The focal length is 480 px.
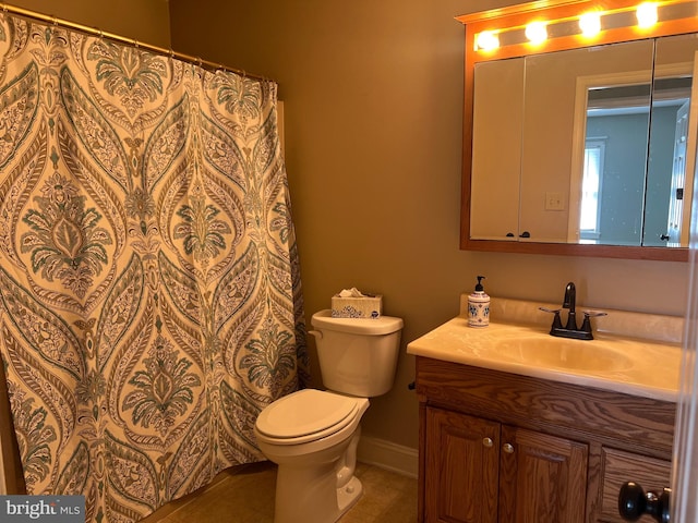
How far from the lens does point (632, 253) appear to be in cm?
172

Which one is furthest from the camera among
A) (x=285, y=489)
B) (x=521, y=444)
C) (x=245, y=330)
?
(x=245, y=330)

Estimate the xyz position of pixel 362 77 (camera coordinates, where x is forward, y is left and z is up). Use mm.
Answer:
(2301, -65, 875)

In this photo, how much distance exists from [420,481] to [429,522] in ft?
0.48

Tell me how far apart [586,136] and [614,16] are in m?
0.41

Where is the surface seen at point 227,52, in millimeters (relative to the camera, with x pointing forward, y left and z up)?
(2738, 689, 1183)

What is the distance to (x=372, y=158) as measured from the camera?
2.31 metres

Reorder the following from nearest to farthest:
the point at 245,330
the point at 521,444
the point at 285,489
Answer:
the point at 521,444 → the point at 285,489 → the point at 245,330

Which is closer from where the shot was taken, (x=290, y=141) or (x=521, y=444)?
(x=521, y=444)

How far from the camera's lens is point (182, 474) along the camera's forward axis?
208cm

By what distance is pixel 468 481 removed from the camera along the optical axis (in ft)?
5.36

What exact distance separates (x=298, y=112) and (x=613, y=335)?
179 cm

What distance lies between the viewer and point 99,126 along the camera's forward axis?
1.74m

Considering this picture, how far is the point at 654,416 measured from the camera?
4.25ft

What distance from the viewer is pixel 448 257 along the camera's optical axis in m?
2.15

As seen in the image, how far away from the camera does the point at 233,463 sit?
2330 millimetres

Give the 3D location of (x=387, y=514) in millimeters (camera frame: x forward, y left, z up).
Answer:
(2094, -168, -1099)

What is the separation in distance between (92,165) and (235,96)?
0.76m

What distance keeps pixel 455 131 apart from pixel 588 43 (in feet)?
1.88

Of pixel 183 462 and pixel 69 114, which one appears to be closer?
pixel 69 114

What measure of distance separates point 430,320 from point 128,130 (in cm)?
149

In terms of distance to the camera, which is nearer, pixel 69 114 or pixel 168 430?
pixel 69 114

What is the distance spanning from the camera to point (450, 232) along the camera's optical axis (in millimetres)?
2135
